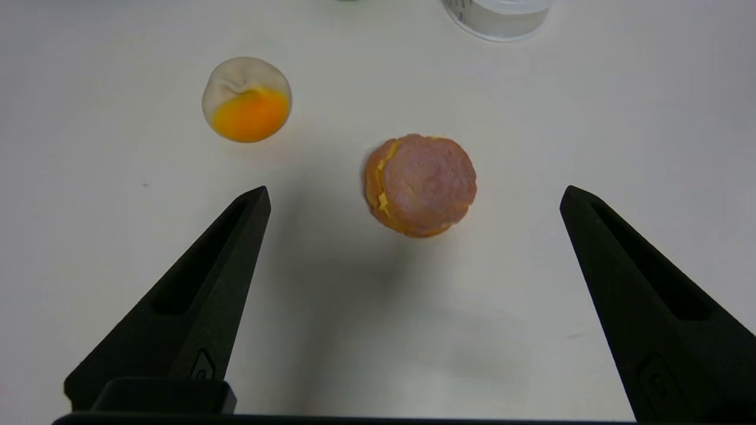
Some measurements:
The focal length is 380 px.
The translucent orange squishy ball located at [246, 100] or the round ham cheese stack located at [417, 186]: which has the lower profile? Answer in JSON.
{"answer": "translucent orange squishy ball"}
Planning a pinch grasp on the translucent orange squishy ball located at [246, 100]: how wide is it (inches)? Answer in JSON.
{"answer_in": 2.5}
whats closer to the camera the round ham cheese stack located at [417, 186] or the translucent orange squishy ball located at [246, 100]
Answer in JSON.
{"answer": "round ham cheese stack"}
